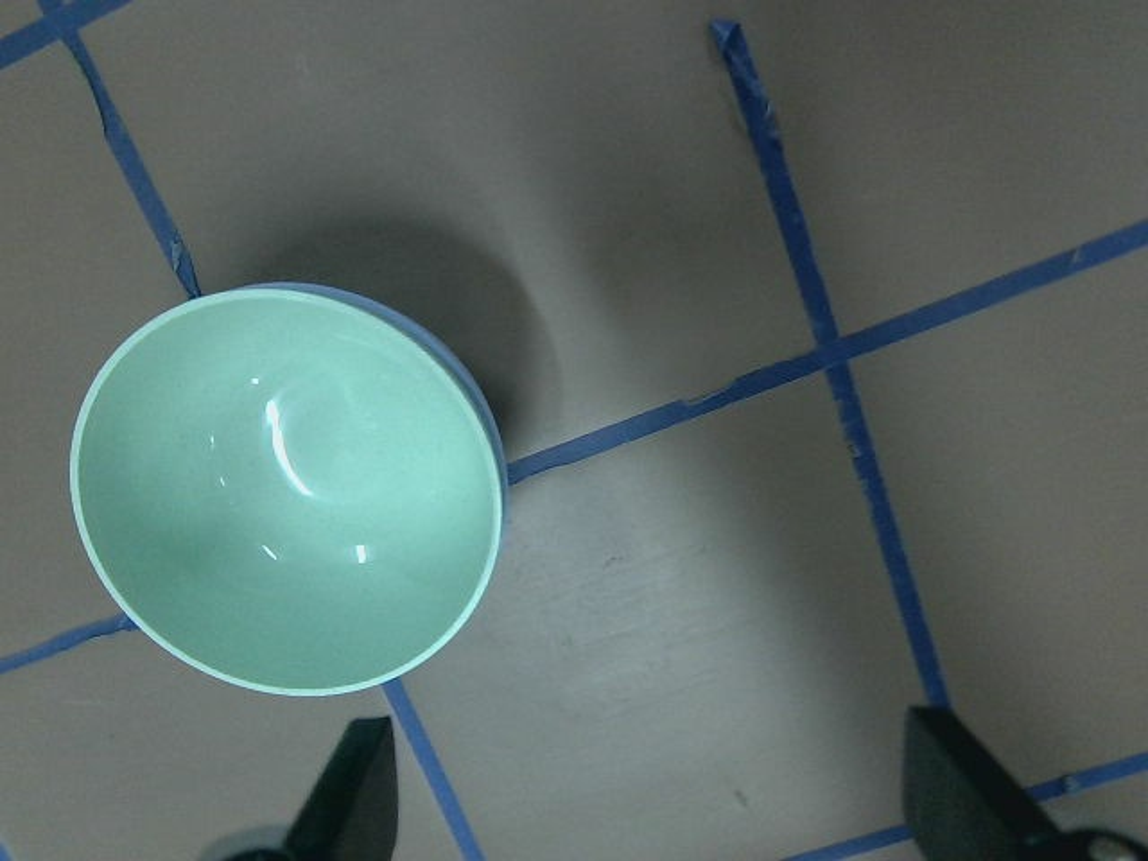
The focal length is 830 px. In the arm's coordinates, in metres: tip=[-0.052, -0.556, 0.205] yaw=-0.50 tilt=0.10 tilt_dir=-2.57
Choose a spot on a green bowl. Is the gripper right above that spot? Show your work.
Green bowl: pixel (289, 487)
Where the gripper would land: (633, 467)
Error right in the picture ≈ -0.148 m
Error up in the picture ≈ -0.004 m
Picture right, in the arm's axes = (cos(yaw), sin(yaw)) = (cos(-0.50), sin(-0.50)) = (0.878, -0.479)
Picture up, in the arm's axes = (-sin(yaw), cos(yaw)) = (0.479, 0.878)
Move = error right × picture right + error up × picture up = -0.148 × (0.878, -0.479) + (-0.004) × (0.479, 0.878) = (-0.132, 0.067) m
Target = tip + move = (-0.052, -0.556) + (-0.132, 0.067) = (-0.184, -0.489) m
Length of the move = √((-0.132)² + 0.067²) = 0.148 m
Lined up (within 0.02 m)? 0.148 ≥ 0.02, so no
